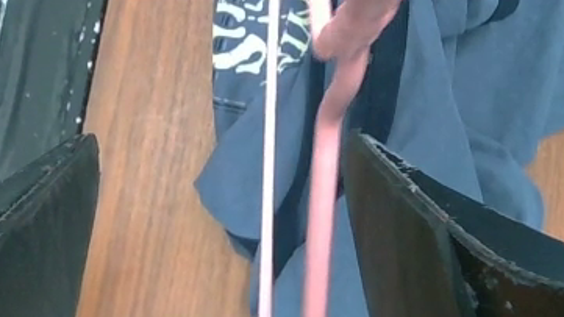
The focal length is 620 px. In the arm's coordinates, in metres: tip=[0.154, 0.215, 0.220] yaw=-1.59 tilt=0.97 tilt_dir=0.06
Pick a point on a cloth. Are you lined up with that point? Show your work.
Cloth: at (561, 5)
Spot straight below the gripper: (263, 136)
Error right in the image ≈ 0.158 m
Error up in the image ≈ 0.069 m
Image right, in the arm's axes = (cos(yaw), sin(yaw)) = (cos(-1.59), sin(-1.59)) = (-0.019, -1.000)
Image up, in the arm's axes = (-sin(yaw), cos(yaw)) = (1.000, -0.019)
Move = error right × image right + error up × image up = 0.158 × (-0.019, -1.000) + 0.069 × (1.000, -0.019) = (0.066, -0.159) m
Goal = tip + move = (0.154, 0.215) + (0.066, -0.159) = (0.220, 0.056) m
Length of the move = √(0.066² + (-0.159)²) = 0.172 m
Lined up (within 0.02 m)? 0.172 ≥ 0.02, so no
